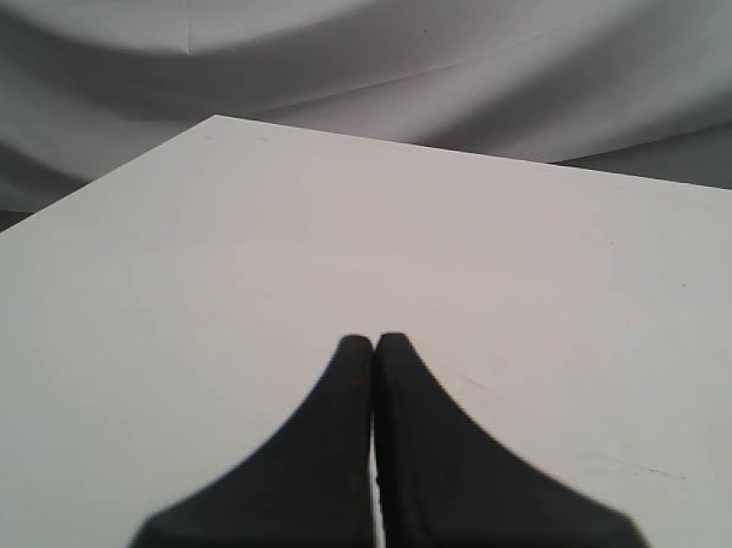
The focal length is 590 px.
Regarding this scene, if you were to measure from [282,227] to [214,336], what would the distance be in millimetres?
157

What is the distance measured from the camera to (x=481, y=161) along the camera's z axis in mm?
675

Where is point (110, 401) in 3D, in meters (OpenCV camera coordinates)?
(-0.154, 0.077, 0.367)

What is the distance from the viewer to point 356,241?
527 millimetres

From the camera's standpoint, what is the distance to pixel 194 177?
2.057ft

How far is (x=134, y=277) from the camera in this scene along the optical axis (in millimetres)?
473

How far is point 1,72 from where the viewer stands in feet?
3.736

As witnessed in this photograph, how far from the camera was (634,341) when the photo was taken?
1.381ft

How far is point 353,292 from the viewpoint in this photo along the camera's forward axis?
1.523ft

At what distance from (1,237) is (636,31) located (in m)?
0.796

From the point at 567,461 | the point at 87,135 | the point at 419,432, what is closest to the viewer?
the point at 419,432

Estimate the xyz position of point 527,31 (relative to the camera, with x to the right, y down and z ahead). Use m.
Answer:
(0.232, -0.347, 0.839)

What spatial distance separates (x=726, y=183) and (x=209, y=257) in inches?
31.43

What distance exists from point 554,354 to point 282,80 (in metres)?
0.747

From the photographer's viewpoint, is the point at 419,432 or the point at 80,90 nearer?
the point at 419,432

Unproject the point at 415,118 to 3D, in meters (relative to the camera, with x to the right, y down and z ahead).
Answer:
(0.082, -0.256, 0.966)

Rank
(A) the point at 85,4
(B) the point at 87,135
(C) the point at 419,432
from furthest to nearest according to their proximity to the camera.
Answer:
(B) the point at 87,135 → (A) the point at 85,4 → (C) the point at 419,432

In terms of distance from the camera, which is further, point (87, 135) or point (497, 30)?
point (87, 135)

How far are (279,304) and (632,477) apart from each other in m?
0.256

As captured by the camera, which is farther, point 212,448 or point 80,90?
point 80,90

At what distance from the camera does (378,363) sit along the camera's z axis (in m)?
0.103

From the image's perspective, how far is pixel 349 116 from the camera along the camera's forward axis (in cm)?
100.0

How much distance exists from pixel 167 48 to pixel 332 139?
465 mm
